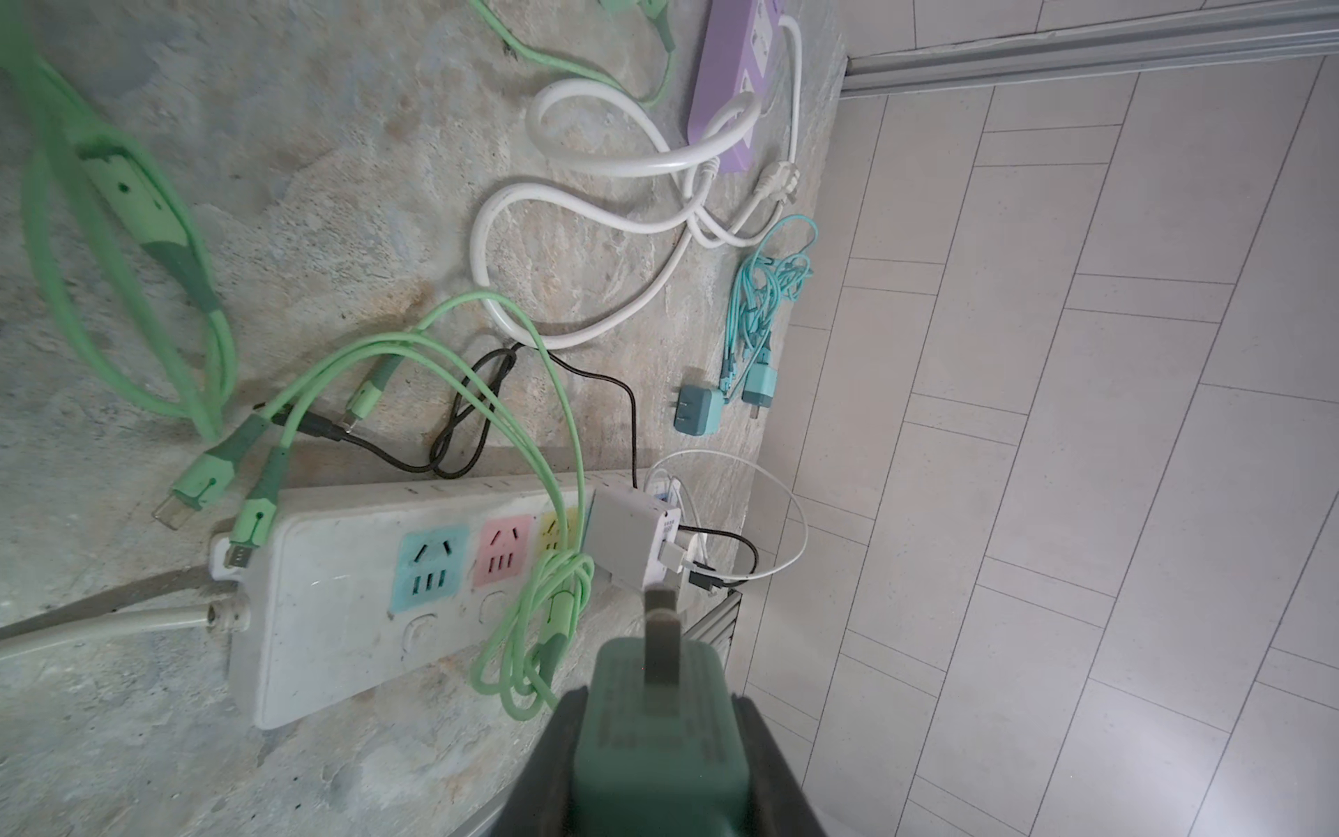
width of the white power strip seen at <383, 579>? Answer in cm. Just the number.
9

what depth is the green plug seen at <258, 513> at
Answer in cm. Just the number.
15

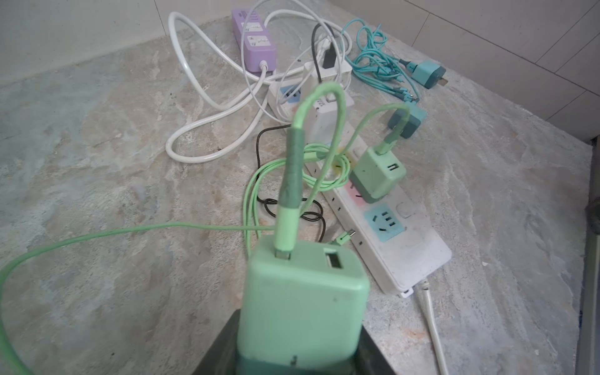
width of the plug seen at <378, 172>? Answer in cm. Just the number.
5

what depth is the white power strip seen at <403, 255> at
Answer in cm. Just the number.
21

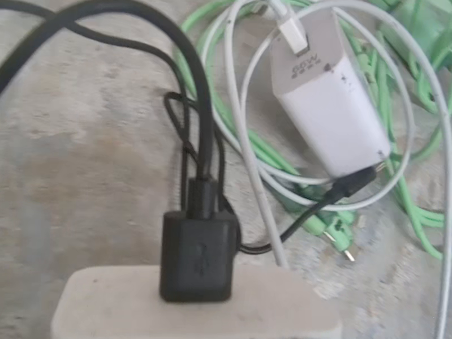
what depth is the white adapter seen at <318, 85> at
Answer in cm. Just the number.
15

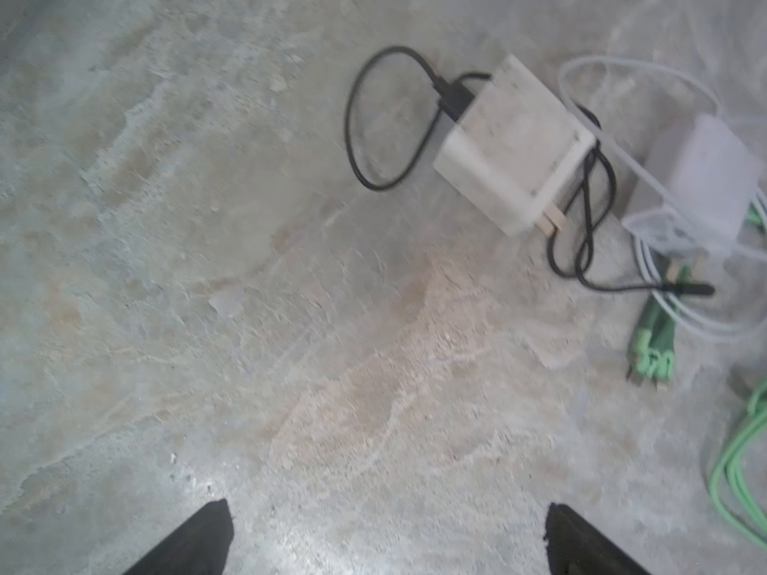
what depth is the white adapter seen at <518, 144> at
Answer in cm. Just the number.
16

